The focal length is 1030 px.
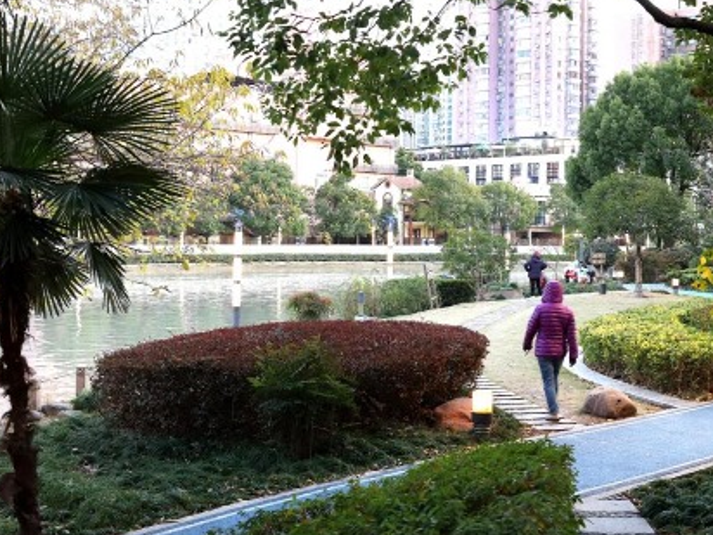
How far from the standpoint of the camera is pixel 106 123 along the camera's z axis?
23.0 feet

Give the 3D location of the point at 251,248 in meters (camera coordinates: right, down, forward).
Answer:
(-5.40, -0.98, 53.10)

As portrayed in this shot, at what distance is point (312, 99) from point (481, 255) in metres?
26.4

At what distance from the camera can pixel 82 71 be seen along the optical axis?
22.6 feet

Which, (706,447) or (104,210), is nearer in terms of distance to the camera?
(104,210)

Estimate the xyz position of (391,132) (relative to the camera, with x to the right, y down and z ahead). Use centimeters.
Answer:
(25, -95, 727)

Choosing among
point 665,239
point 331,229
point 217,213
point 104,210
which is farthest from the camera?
point 331,229

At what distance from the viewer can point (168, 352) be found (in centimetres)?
1111

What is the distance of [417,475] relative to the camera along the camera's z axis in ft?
17.7

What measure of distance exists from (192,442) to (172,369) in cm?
77

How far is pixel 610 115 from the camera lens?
138 feet

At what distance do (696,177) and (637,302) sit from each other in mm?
13520

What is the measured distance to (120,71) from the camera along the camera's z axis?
519 inches

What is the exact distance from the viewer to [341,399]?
997 cm

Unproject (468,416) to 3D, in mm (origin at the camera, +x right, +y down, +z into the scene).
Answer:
(1264, 1688, 11817)

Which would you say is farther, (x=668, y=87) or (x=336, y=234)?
(x=336, y=234)

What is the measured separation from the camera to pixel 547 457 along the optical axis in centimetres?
591

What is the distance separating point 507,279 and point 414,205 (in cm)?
2189

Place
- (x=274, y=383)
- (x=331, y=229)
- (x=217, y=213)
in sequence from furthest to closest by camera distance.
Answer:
(x=331, y=229) > (x=217, y=213) > (x=274, y=383)

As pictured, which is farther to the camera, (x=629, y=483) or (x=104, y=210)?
(x=629, y=483)

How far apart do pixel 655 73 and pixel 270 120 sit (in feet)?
125

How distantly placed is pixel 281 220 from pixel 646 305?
84.5 ft

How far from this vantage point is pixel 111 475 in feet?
31.6
